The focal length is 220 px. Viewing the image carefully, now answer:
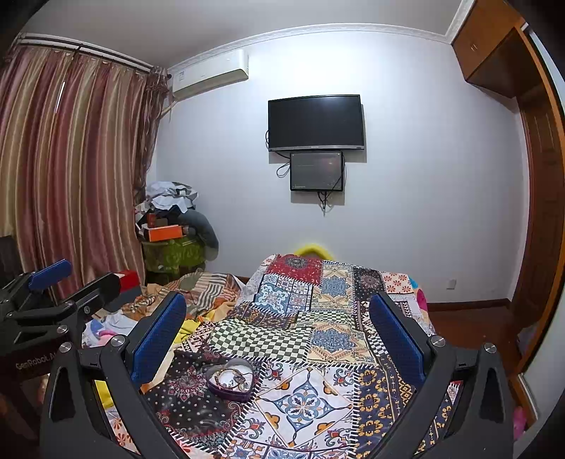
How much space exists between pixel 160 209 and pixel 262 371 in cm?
161.1

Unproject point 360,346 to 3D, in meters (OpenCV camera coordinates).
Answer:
(0.231, 0.308, 0.503)

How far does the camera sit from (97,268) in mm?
1376

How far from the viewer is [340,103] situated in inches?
53.89

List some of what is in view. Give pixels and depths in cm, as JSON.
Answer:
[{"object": "patchwork quilt", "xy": [317, 317], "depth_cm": 67.4}]

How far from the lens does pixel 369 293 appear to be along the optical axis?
81.2cm

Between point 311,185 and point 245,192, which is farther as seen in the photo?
point 245,192

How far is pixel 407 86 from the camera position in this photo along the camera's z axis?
1210mm

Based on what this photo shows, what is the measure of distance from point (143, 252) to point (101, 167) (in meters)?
0.879

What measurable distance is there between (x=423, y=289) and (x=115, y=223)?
8.804 feet

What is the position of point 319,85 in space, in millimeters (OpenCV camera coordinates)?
(356, -1185, 1443)

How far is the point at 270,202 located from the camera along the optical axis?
1.754 m

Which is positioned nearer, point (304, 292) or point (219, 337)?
point (219, 337)

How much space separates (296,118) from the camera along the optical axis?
150.0 cm

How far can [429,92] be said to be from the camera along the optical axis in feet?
3.788

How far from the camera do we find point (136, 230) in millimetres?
1680

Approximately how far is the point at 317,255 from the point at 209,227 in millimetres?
944

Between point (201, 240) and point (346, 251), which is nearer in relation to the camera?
point (346, 251)
